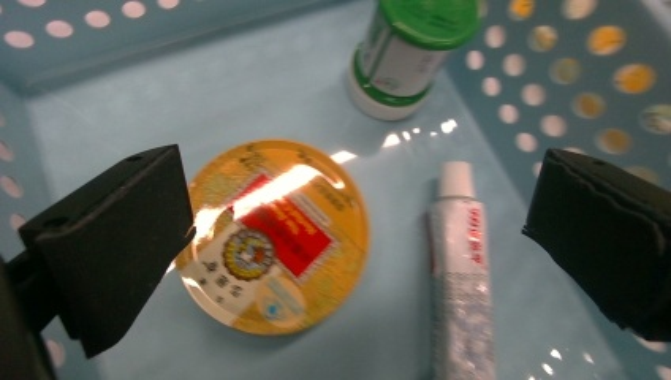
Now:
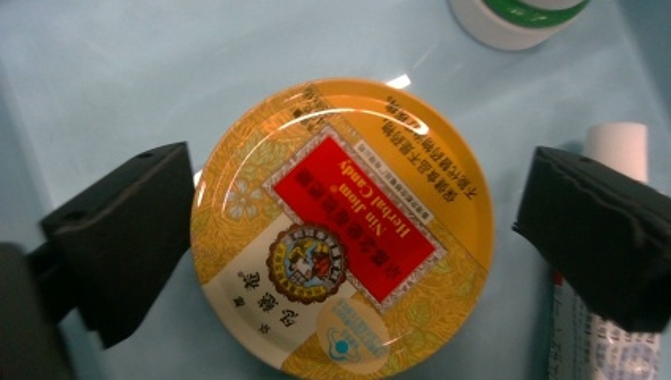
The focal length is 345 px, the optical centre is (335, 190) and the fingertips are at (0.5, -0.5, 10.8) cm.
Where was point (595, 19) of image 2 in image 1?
[443, 99]
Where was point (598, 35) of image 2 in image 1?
[448, 109]
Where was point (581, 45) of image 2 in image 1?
[437, 115]
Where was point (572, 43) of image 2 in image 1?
[432, 114]
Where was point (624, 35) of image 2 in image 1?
[463, 108]
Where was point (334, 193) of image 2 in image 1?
[266, 208]
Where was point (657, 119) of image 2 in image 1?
[491, 161]
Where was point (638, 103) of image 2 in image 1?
[477, 152]
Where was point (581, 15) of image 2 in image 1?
[430, 96]
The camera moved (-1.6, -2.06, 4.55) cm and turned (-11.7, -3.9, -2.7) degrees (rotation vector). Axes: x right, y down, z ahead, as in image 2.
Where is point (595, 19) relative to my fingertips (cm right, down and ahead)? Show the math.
Match in image 1: (443, 99)
Lens distortion: small
With the camera's turn undone = (443, 99) rotated by (11.7, 3.9, 2.7) degrees = (486, 21)
Disparity in x = 486 - 595 = -109 px
Pixels from centre = 486 - 335 = 151 px
Depth = (focal length * move right - pixels from centre * move ahead) / disparity = (345 * (-1.6) - 151 * 4.55) / (-109) = (-552 - 687.05) / (-109) = -1239.05 / (-109) = 11.4 cm
Right of the camera = (x - centre x) * depth / focal length = (595 - 335) * 11.4 / 345 = 8.6 cm
Down from the camera = (y - centre y) * depth / focal length = (19 - 190) * 11.4 / 345 = -5.7 cm
Offset = (right, down, depth) - fingertips = (8.6, -5.7, 11.4) - (0.5, -0.5, 10.8) = (8.1, -5.2, 0.6) cm
Between the fingers? no
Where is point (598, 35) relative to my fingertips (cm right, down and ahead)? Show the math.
Match in image 1: (448, 109)
Lens distortion: small
With the camera's turn undone = (448, 109) rotated by (11.7, 3.9, 2.7) degrees = (490, 33)
Disparity in x = 490 - 598 = -108 px
Pixels from centre = 490 - 335 = 155 px
Depth = (focal length * move right - pixels from centre * move ahead) / disparity = (345 * (-1.6) - 155 * 4.55) / (-108) = (-552 - 705.25) / (-108) = -1257.25 / (-108) = 11.6 cm
Right of the camera ≈ 9.0 cm
Down from the camera ≈ -5.3 cm
Offset = (right, down, depth) - fingertips = (9.0, -5.3, 11.6) - (0.5, -0.5, 10.8) = (8.5, -4.8, 0.8) cm
Between the fingers? no
